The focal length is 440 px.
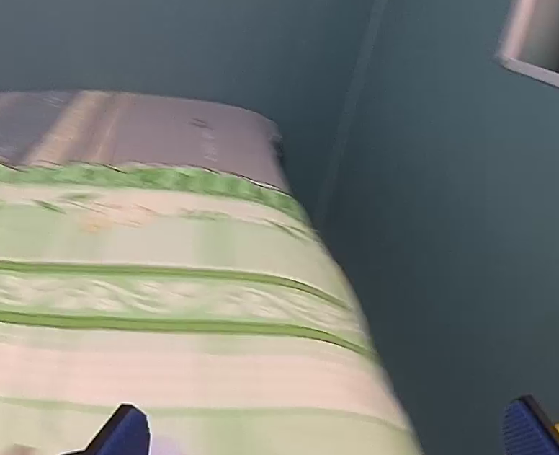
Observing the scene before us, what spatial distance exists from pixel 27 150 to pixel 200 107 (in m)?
0.656

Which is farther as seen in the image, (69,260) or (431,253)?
(431,253)

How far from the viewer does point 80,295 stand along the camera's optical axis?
0.438 metres

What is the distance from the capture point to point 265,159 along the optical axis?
3.517 feet

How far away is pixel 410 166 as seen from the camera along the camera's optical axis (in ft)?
3.755

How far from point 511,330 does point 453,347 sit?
0.595 feet

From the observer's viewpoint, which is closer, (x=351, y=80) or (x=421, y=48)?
(x=421, y=48)

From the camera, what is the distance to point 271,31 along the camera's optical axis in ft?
4.805

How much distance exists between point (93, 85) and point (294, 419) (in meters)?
1.479

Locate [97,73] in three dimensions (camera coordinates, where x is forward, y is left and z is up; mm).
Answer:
(1438, 659, 563)

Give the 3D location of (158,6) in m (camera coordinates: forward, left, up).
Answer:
(1.363, 0.431, 0.770)

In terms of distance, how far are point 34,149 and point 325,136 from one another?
108.3cm

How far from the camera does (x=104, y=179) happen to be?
727 millimetres

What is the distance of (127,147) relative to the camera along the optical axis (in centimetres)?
96.7

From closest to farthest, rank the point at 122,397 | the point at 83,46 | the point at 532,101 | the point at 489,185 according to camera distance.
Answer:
the point at 122,397
the point at 532,101
the point at 489,185
the point at 83,46

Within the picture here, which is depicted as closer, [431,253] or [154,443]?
[154,443]

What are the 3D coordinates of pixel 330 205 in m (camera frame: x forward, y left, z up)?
(1.737, -0.199, 0.089)

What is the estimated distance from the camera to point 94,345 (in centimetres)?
38.4

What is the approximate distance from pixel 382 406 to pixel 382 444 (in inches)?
2.21

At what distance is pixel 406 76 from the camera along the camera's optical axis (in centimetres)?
122.4

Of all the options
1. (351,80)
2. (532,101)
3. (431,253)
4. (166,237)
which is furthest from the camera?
(351,80)

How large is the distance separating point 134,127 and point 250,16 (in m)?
0.628

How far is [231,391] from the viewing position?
35.5 cm
